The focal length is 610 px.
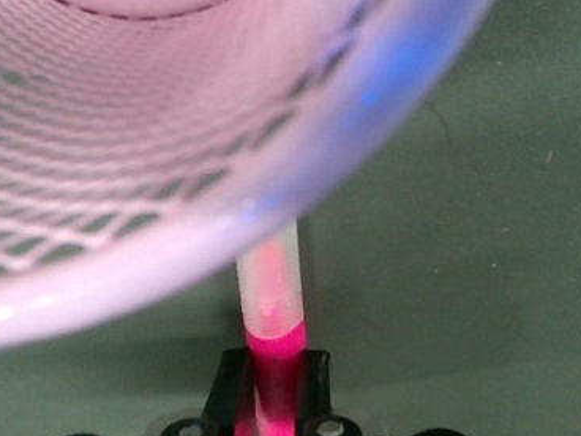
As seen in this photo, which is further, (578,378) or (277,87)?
(578,378)

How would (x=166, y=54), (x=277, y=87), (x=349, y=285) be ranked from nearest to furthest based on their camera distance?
(x=277, y=87) → (x=166, y=54) → (x=349, y=285)

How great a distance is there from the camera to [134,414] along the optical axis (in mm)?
179

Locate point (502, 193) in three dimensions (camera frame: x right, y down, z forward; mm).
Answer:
(52, -6, 147)

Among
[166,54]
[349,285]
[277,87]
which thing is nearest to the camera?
[277,87]

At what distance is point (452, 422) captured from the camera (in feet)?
0.60

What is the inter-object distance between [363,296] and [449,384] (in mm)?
41

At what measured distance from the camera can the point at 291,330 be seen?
154mm

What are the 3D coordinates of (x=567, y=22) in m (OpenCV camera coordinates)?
(0.060, -0.042, 0.128)

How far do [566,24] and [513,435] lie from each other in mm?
123

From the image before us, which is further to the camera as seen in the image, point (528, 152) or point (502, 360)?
point (502, 360)

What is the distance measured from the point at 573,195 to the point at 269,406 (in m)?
0.09

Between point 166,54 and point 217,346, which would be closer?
point 166,54

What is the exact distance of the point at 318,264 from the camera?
156mm

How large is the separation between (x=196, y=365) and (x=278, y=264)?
0.04 metres

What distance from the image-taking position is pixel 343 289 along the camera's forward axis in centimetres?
16.0

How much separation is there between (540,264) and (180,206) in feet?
0.45

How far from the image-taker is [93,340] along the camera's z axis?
16.6 cm

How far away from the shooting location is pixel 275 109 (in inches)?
1.71

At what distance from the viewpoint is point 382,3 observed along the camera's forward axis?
1.47 inches

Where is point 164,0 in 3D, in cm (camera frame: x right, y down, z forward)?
(-2.5, -4.4, 12.2)

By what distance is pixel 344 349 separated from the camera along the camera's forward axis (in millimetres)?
169

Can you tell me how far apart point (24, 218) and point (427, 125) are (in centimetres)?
10.5
